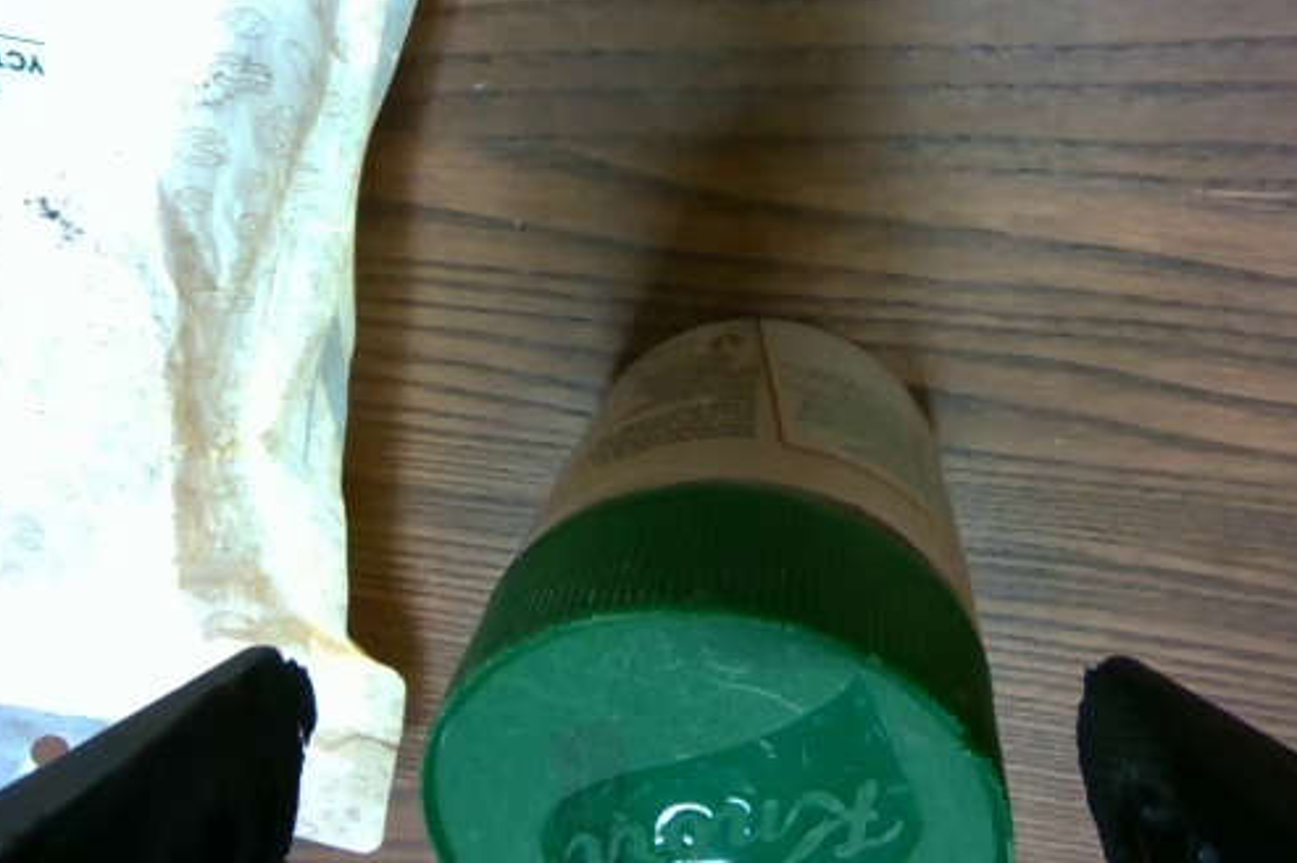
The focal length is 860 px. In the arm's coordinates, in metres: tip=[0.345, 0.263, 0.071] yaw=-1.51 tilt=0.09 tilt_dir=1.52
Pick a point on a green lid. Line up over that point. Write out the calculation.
Green lid: pixel (719, 709)
Going straight down, the gripper lands at: (709, 699)
Offset right in the picture ≈ 0.002 m
Offset up in the picture ≈ 0.007 m
Picture right, in the arm's axes = (cos(yaw), sin(yaw)) = (cos(-1.51), sin(-1.51)) = (0.061, -0.998)
Picture up, in the arm's axes = (-sin(yaw), cos(yaw)) = (0.998, 0.061)
Move = offset right × picture right + offset up × picture up = 0.002 × (0.061, -0.998) + 0.007 × (0.998, 0.061) = (0.007, -0.002) m
New position = tip + move = (0.345, 0.263) + (0.007, -0.002) = (0.352, 0.261) m
Length of the move = √(0.007² + (-0.002)²) = 0.007 m
Lined up to begin with (within 0.02 m)? 0.007 < 0.02, so yes
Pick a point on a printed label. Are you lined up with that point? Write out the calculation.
Printed label: pixel (772, 417)
Going straight down, the gripper lands at: (709, 699)
Offset right in the picture ≈ 0.005 m
Offset up in the picture ≈ 0.021 m
Picture right, in the arm's axes = (cos(yaw), sin(yaw)) = (cos(-1.51), sin(-1.51)) = (0.061, -0.998)
Picture up, in the arm's axes = (-sin(yaw), cos(yaw)) = (0.998, 0.061)
Move = offset right × picture right + offset up × picture up = 0.005 × (0.061, -0.998) + 0.021 × (0.998, 0.061) = (0.021, -0.004) m
New position = tip + move = (0.345, 0.263) + (0.021, -0.004) = (0.366, 0.259) m
Length of the move = √(0.021² + (-0.004)²) = 0.021 m
Lined up (within 0.02 m)? 0.021 ≥ 0.02, so no
